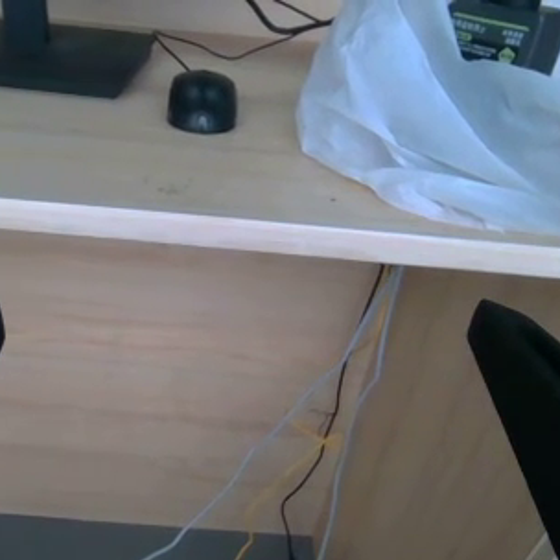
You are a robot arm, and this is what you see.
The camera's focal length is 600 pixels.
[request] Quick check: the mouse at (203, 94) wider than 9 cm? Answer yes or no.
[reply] No.
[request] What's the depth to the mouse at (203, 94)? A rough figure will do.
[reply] Approx. 41 cm.
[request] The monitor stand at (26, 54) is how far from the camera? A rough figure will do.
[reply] Approx. 50 cm.
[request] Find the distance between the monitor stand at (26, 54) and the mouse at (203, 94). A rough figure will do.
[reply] Approx. 19 cm.
